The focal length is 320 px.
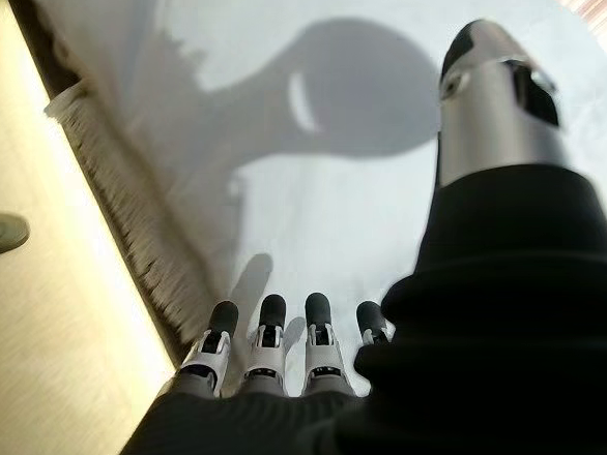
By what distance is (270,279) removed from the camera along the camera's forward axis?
23.0 cm

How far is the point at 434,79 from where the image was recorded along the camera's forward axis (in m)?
0.261

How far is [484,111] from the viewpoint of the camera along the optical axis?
0.214ft

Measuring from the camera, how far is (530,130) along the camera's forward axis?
6.0 cm

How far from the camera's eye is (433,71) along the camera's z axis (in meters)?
0.263

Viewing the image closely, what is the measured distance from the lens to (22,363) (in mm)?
363

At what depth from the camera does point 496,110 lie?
0.064 meters

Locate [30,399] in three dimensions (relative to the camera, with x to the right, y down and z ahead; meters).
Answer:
(-0.313, 0.198, 0.355)

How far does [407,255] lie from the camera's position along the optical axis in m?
0.238

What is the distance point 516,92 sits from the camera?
0.213 ft

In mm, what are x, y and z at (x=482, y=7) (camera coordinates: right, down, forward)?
(170, -210, 310)

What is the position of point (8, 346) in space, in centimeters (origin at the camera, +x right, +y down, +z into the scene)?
(-34.7, 14.1, 36.3)
